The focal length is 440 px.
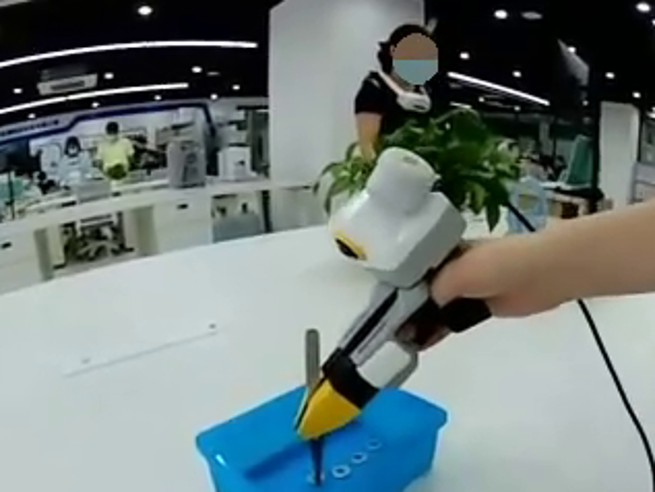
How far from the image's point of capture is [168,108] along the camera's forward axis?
5.30 m

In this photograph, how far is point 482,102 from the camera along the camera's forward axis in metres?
5.03

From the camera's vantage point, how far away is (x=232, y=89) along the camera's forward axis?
5.46 metres

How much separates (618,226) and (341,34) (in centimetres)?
309.3

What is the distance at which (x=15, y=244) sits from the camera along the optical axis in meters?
2.12

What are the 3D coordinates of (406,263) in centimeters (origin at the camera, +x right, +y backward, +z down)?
(4.8, -26.5, 1.0)

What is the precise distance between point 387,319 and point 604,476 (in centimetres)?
24.7

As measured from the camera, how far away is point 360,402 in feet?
0.89

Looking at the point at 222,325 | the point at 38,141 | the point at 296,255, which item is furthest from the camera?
the point at 38,141

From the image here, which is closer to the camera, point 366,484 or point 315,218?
point 366,484

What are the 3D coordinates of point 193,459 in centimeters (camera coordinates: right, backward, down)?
(-12.3, -34.0, 18.5)

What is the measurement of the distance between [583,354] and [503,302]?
0.34 metres

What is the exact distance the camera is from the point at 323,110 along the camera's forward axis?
120.19 inches

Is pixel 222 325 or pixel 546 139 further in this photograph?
pixel 546 139

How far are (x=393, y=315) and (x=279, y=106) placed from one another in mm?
3551

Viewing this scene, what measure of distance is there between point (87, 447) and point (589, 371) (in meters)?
0.58

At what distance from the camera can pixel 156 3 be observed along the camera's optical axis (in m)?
3.55

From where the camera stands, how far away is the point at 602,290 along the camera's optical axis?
0.796ft

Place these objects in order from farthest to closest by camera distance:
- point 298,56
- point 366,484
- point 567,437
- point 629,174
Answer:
point 629,174
point 298,56
point 567,437
point 366,484

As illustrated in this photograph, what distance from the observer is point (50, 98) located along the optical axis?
4.58 meters

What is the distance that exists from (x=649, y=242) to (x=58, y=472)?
50.5 cm

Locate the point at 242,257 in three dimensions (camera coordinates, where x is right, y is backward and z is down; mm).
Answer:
(-204, -1042, 24)

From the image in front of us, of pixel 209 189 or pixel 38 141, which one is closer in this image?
pixel 209 189
